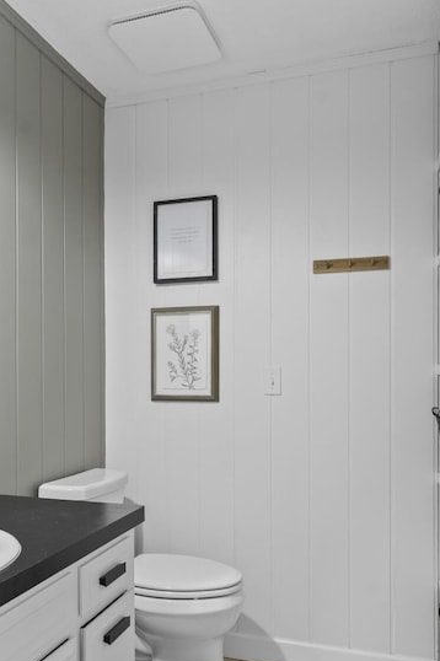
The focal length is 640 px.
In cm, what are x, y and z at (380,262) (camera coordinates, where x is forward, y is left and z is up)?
(253, -62, 25)

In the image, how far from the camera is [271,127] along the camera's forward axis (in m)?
2.72

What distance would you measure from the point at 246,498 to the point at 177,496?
31cm

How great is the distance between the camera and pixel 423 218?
2.51 m

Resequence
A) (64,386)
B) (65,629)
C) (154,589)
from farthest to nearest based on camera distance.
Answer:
(64,386) → (154,589) → (65,629)

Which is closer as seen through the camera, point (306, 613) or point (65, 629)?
point (65, 629)

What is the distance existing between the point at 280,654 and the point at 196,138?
220 centimetres

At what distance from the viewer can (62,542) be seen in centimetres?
136

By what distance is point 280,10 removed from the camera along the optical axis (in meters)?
2.33

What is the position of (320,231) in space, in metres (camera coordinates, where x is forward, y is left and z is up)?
(2.62, -0.40, 0.39)

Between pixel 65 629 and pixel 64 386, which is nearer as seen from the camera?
pixel 65 629

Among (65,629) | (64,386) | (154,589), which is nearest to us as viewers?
(65,629)

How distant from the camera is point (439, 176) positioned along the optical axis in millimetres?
2452

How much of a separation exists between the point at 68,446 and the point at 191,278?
2.87 ft

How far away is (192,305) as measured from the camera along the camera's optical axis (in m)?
2.75

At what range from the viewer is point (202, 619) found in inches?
80.3

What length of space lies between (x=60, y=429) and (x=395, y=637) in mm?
1531

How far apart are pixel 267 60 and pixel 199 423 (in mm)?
1486

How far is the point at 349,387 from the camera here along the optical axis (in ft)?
8.33

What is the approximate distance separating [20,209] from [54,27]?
2.19ft

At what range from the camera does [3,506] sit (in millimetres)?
1720

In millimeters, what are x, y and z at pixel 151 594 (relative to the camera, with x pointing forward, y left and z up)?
(2074, 232, -896)

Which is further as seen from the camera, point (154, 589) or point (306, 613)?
point (306, 613)
